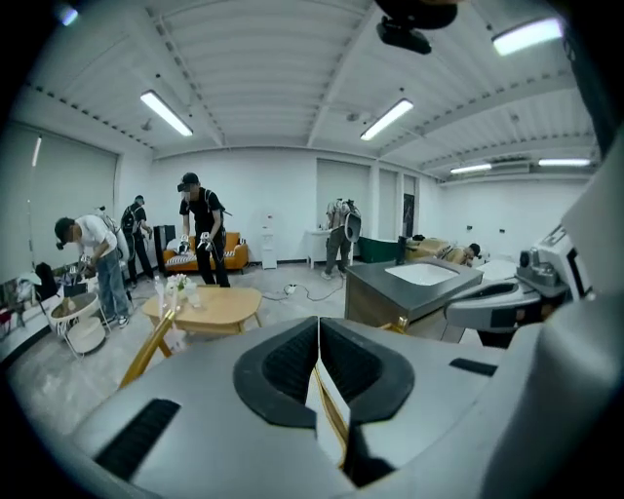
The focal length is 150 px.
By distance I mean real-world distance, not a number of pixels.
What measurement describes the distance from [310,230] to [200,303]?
2.636 metres

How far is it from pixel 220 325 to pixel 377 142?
4118 millimetres

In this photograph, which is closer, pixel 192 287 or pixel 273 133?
pixel 192 287

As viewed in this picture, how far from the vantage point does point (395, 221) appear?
412.0 centimetres

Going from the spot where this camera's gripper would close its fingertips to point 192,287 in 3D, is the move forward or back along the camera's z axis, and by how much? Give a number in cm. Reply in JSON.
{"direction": "forward", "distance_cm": 71.5}

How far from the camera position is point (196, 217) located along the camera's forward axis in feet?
4.634

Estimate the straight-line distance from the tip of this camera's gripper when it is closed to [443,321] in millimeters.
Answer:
789

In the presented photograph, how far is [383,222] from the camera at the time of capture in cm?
401.4

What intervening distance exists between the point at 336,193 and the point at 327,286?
2323mm

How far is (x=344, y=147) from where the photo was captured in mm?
3069

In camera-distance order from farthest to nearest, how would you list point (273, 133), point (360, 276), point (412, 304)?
point (273, 133) > point (360, 276) > point (412, 304)

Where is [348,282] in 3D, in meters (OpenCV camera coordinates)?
(0.190, 0.204, 0.842)

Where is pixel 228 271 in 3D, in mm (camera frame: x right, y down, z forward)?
(-1782, 489, 2734)

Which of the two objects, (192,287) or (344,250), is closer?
(192,287)

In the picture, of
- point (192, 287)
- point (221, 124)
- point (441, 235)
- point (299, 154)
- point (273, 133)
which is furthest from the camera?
point (441, 235)

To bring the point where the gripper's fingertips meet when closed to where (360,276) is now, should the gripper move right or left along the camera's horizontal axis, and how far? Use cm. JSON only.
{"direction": "right", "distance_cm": 21.0}

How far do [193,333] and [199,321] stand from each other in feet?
2.368

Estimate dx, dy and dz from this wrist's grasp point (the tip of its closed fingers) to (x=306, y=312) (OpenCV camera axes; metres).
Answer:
(-0.117, 0.694, 1.502)

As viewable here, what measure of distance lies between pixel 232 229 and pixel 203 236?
6.172 ft

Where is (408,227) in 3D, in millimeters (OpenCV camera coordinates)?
(2938, -639, 4262)

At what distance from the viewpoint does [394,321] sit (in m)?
0.482

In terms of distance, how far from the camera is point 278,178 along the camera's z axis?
304.7 cm

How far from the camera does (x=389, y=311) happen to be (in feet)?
1.676

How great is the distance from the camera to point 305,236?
134.17 inches

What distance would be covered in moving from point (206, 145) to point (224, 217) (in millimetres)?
1681

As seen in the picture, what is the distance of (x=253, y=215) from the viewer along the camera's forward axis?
306.8 centimetres

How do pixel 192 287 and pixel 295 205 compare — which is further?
pixel 295 205
